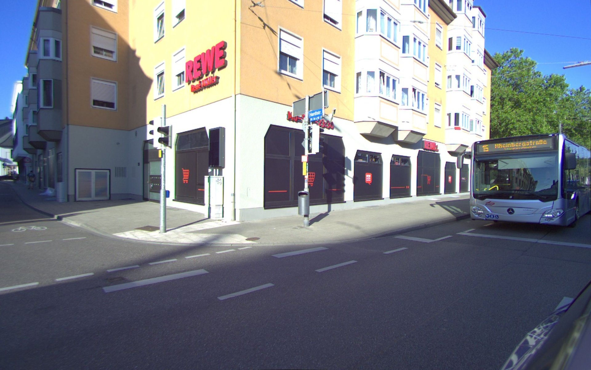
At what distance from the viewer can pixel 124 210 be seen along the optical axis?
1273cm

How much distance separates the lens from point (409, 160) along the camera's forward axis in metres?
19.6

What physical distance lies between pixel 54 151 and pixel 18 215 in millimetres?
10535

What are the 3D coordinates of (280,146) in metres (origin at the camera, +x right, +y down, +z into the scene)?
(-0.41, -1.25, 11.41)

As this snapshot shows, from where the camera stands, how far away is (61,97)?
1822cm

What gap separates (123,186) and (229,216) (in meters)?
11.4

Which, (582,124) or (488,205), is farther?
(582,124)

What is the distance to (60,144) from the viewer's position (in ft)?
62.0

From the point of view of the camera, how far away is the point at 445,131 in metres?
23.2

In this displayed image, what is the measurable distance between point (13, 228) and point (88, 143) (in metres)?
9.58

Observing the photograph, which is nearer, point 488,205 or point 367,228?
point 367,228

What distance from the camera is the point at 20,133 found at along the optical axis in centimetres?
3839

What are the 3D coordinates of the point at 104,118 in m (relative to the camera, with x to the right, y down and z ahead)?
(-10.88, -3.54, 17.77)

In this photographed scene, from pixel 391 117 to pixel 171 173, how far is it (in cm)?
1083

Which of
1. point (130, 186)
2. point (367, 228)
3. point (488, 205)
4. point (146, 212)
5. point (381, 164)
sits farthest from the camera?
point (130, 186)

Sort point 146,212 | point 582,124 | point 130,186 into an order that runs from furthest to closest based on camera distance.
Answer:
1. point 582,124
2. point 130,186
3. point 146,212

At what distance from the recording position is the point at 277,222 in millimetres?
10079

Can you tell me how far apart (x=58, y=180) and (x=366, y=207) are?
1963 cm

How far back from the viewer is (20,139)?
38.4m

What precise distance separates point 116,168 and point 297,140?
40.7 ft

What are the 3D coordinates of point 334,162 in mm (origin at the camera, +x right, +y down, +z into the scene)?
(1914, -818, 13771)

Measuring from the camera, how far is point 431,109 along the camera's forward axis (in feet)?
69.5

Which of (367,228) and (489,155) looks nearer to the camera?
(367,228)
